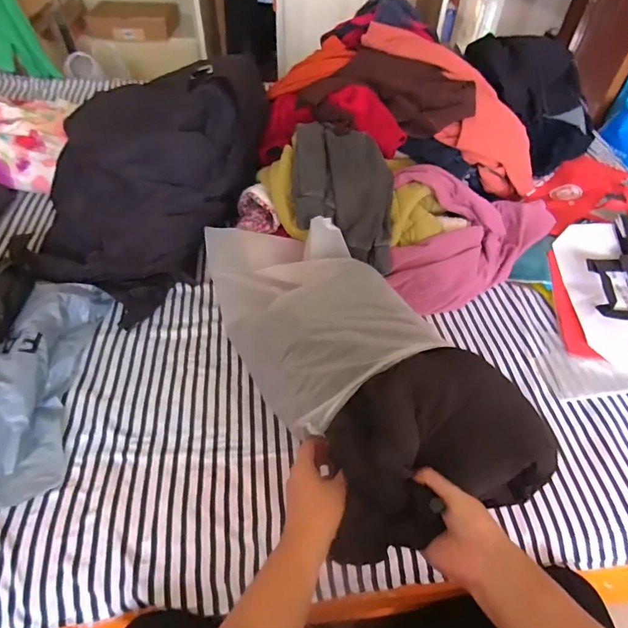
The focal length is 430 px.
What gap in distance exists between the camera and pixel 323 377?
0.552 metres

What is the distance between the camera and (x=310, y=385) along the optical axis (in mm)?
554

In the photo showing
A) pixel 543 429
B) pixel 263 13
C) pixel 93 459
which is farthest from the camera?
pixel 263 13

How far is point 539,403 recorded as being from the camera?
2.408ft

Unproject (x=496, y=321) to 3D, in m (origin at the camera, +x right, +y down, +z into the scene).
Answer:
(0.368, 0.014, 0.855)

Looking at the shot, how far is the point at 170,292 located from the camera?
2.989ft

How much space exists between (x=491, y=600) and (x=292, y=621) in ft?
0.602

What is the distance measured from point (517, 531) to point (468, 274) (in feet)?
1.481

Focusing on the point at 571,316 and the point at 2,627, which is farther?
the point at 571,316

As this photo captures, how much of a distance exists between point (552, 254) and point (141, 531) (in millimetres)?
922

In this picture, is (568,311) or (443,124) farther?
(443,124)

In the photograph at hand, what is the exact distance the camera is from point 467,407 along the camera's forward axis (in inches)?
18.59

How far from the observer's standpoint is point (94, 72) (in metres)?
1.498

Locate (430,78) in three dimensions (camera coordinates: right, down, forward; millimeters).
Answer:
(255, -516, 916)

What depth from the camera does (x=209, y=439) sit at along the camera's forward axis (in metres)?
0.692

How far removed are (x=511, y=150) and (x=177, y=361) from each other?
0.897m

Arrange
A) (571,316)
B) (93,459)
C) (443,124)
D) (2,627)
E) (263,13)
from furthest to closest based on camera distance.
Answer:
(263,13) → (443,124) → (571,316) → (93,459) → (2,627)

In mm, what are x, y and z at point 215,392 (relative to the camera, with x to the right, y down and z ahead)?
(-168, 135, 749)

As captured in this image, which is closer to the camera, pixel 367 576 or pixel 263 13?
pixel 367 576

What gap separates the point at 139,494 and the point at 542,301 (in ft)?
2.676

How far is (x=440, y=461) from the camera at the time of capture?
1.556 feet

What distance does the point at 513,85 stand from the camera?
38.29 inches

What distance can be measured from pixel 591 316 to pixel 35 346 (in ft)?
3.304
